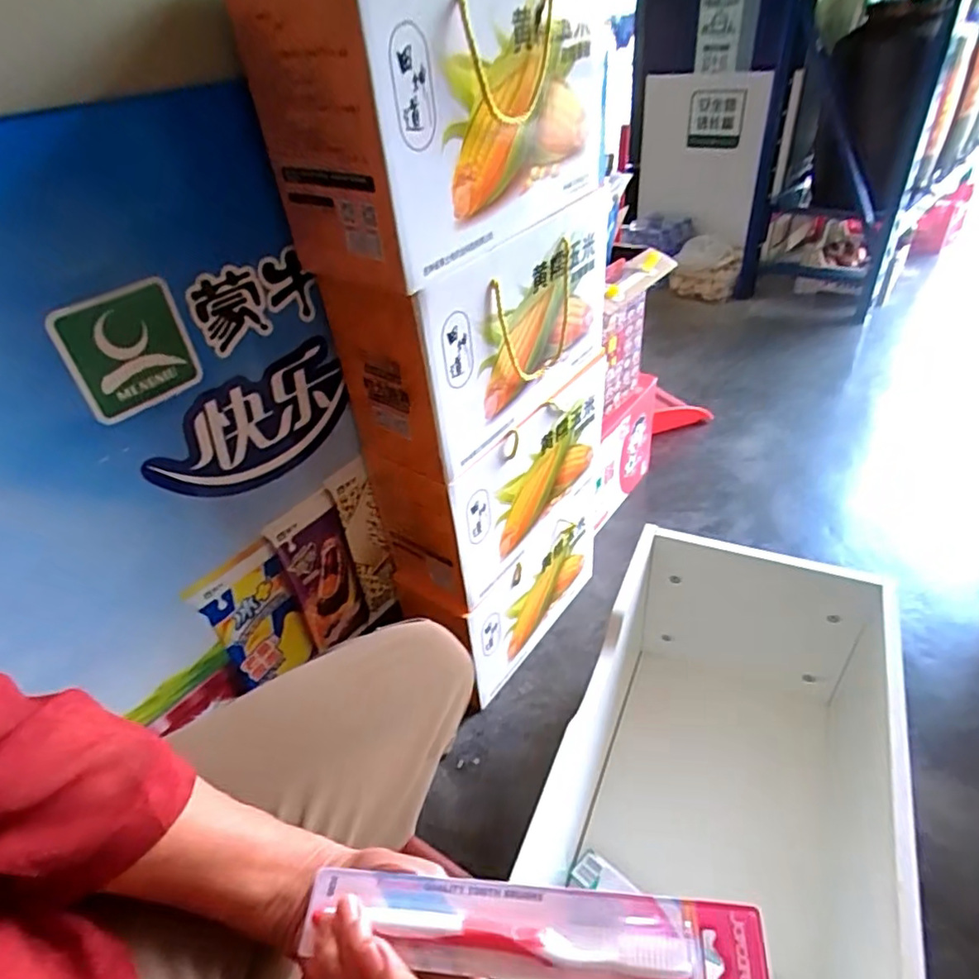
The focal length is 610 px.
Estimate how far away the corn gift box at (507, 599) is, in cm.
98.5
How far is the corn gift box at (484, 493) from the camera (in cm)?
85.5
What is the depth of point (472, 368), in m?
0.643
